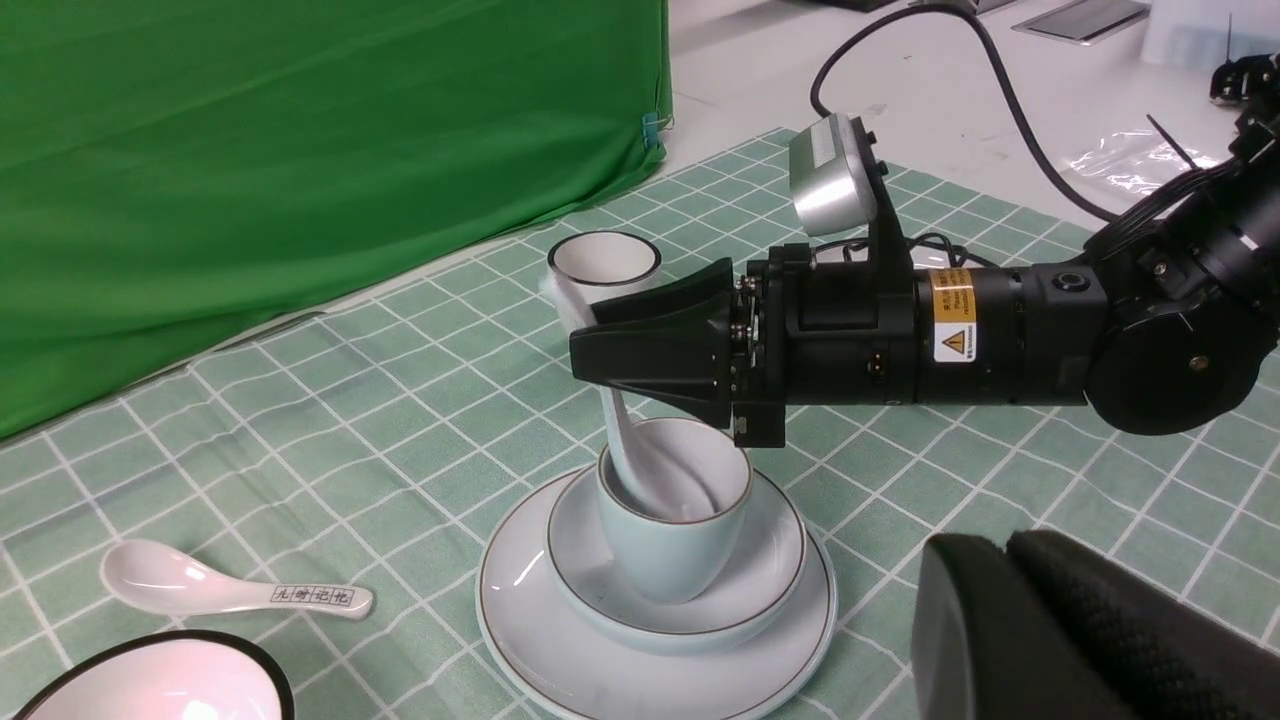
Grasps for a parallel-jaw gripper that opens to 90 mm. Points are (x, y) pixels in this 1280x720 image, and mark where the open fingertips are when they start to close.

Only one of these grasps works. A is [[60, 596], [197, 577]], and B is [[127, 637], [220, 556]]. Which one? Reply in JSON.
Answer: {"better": "B", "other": "slips"}

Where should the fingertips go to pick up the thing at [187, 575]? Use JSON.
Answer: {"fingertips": [[103, 617], [202, 547]]}

